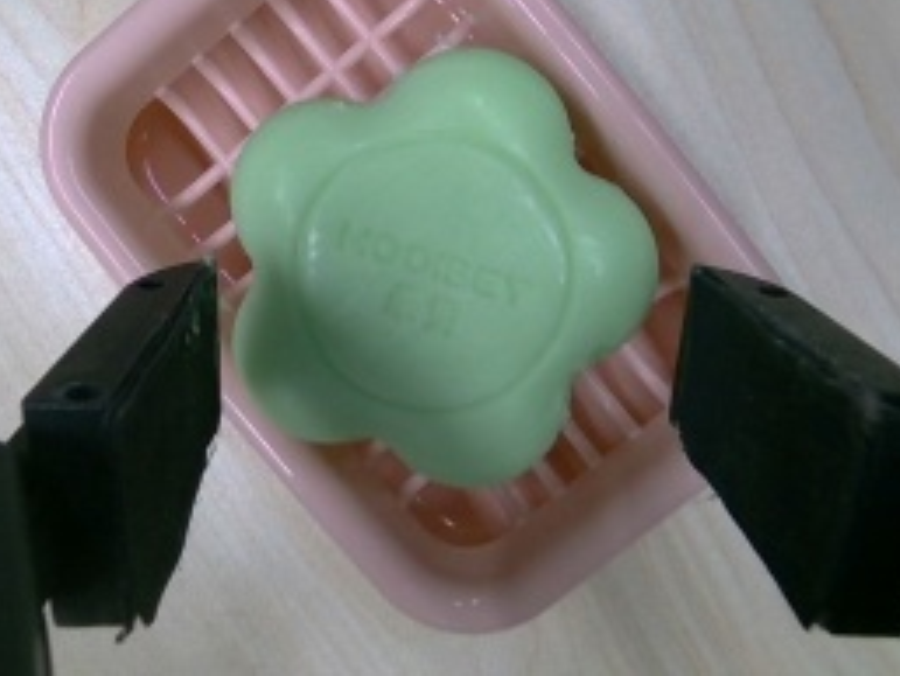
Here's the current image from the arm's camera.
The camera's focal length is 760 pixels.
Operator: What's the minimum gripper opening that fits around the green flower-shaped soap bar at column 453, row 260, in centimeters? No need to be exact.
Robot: 6 centimeters.
